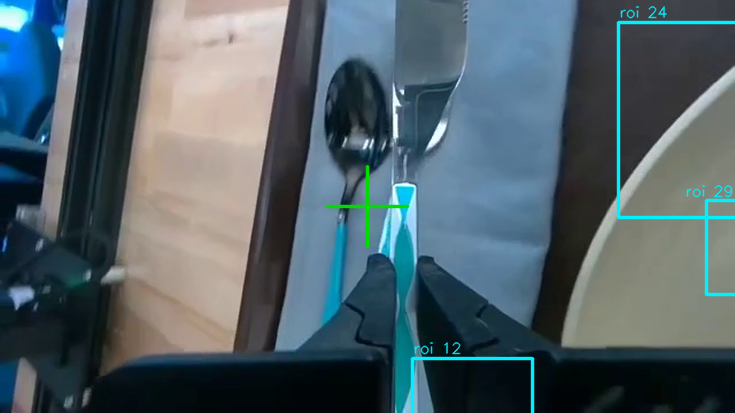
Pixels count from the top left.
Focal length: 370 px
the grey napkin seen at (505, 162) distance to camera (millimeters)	145
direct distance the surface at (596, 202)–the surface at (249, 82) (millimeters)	212
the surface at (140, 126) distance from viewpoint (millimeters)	321
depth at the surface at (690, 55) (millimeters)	123
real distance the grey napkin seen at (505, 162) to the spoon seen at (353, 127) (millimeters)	71
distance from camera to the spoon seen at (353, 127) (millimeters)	175
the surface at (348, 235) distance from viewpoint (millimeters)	183
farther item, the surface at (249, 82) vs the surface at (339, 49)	surface at (249, 82)
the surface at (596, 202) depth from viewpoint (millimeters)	136
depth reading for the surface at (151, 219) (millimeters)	305
